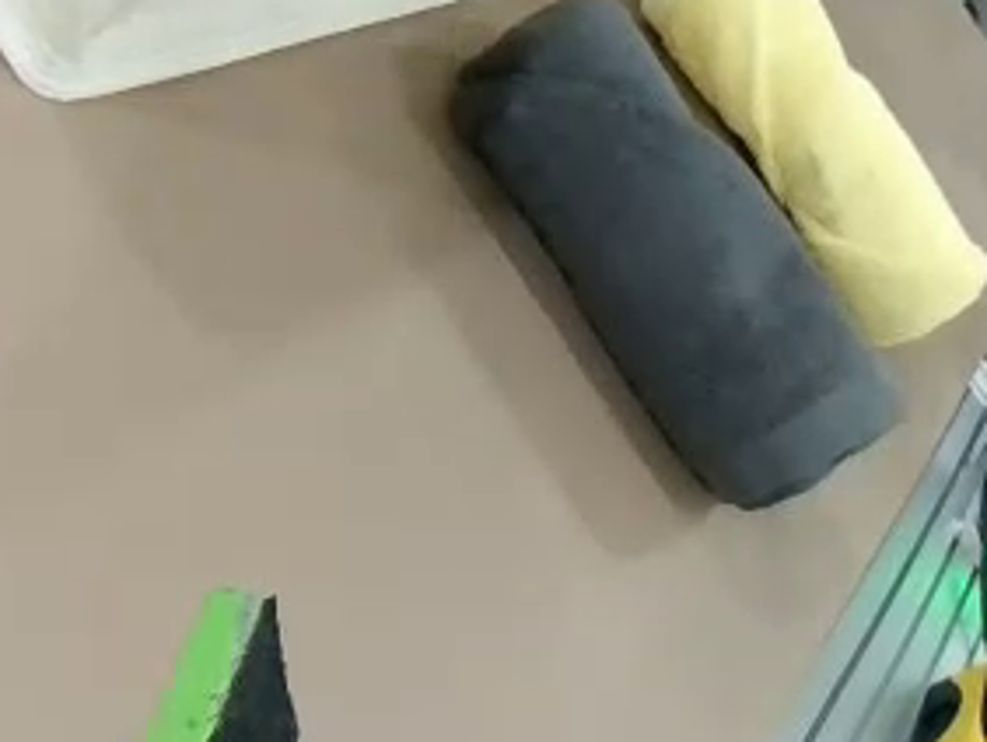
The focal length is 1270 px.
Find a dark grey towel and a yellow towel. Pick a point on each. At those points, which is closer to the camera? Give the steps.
Dark grey towel: pixel (698, 285), depth ~ 46.6 cm
Yellow towel: pixel (743, 29), depth ~ 62.0 cm
Comparison: 46.6 < 62.0
Answer: dark grey towel
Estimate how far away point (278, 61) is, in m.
0.45
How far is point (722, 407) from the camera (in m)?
0.47
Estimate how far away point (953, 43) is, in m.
1.02
